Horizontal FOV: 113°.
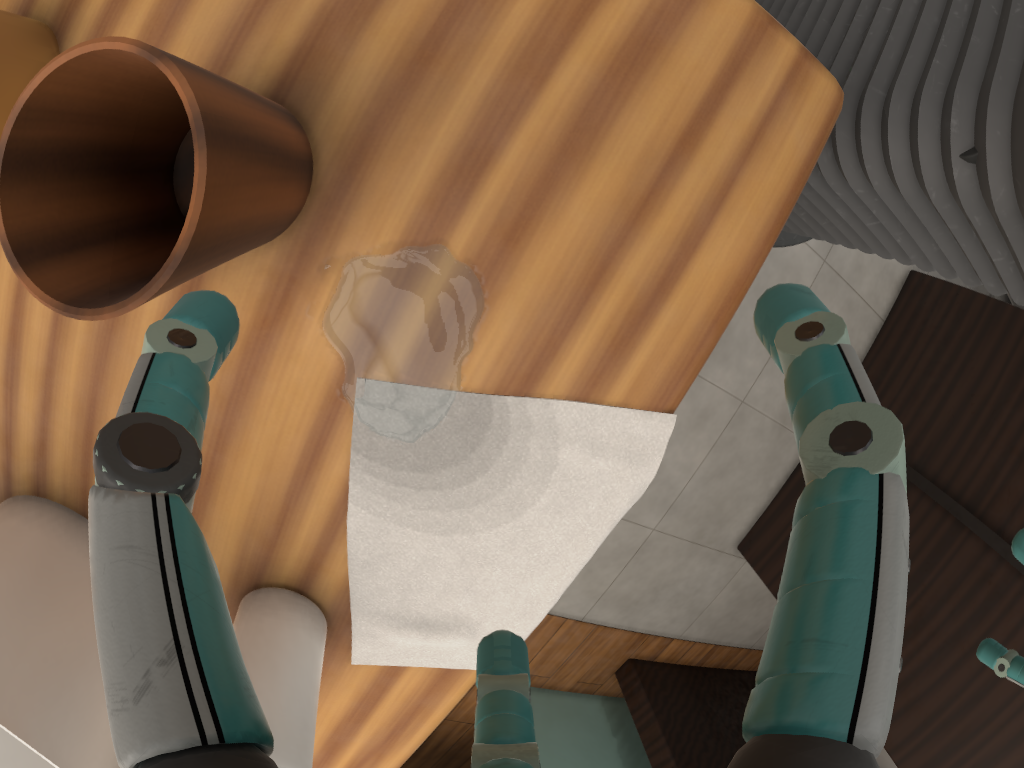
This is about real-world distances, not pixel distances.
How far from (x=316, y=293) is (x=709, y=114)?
26.3cm

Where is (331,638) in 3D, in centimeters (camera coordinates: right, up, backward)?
(-15.4, -21.7, -38.7)

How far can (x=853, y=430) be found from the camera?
6.7 centimetres

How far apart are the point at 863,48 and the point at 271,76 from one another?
59.2 cm

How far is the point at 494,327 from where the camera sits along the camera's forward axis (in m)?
0.308

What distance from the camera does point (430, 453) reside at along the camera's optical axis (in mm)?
332

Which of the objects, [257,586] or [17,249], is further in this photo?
[257,586]

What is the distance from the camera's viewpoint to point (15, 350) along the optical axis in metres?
0.250

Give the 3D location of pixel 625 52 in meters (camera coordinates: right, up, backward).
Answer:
(0.066, 0.194, -0.255)

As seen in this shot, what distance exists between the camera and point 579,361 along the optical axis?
0.326 metres

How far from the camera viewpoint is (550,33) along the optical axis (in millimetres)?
245

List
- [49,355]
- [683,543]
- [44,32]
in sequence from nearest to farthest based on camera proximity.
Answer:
[44,32]
[49,355]
[683,543]

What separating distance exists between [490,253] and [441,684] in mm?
389

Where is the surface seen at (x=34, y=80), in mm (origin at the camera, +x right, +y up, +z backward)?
(-149, 95, -92)

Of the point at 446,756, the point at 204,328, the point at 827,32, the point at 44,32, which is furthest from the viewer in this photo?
the point at 446,756

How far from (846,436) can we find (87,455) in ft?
1.408

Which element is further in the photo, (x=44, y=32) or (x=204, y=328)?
(x=44, y=32)

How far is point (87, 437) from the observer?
285 millimetres

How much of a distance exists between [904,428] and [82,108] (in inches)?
63.01

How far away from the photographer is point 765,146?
0.947 ft

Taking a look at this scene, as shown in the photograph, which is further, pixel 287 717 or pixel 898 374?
pixel 898 374

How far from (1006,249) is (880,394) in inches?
43.12

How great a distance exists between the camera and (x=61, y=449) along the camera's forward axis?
284 mm
